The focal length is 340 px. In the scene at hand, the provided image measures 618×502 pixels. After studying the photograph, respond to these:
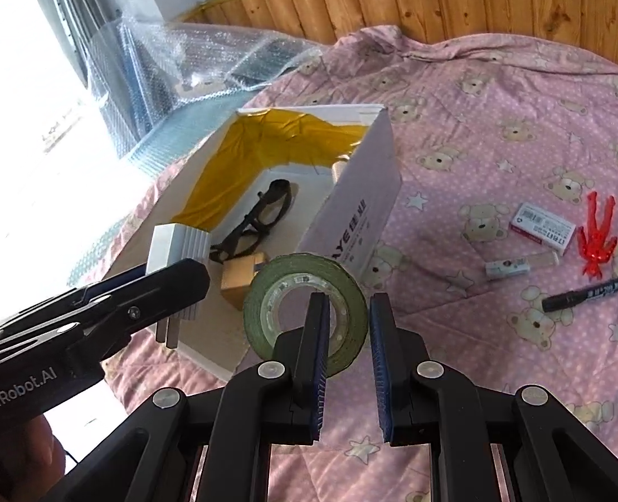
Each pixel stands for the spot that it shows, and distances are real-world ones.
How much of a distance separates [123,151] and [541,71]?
1133 millimetres

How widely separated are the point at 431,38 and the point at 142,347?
29.25 inches

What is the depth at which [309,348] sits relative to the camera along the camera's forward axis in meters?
0.092

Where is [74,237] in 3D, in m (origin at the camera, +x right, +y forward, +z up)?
(-0.570, 0.691, 0.015)

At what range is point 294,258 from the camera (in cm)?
12.9

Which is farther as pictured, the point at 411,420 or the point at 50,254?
the point at 50,254

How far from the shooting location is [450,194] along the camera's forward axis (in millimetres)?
387

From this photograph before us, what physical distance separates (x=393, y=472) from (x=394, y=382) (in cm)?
23.0

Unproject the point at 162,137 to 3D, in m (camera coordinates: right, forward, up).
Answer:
(-0.394, 0.819, 0.288)

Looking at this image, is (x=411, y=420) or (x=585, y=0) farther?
(x=585, y=0)

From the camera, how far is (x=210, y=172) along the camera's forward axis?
436 mm

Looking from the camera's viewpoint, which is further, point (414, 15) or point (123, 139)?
point (123, 139)

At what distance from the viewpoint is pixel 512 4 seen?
1.314ft

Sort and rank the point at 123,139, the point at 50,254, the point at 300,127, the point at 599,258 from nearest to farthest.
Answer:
the point at 599,258, the point at 300,127, the point at 50,254, the point at 123,139

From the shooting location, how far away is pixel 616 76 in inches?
13.43

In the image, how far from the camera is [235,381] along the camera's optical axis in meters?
0.079

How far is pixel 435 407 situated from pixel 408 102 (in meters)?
0.526

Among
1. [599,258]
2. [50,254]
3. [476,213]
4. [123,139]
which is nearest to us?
[599,258]

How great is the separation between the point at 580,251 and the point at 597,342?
10.3cm

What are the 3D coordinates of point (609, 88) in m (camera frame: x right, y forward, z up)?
(0.485, 0.348, 0.251)

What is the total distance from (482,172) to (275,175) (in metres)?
0.298

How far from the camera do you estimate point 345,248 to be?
314 mm

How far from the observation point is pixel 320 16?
0.670 metres
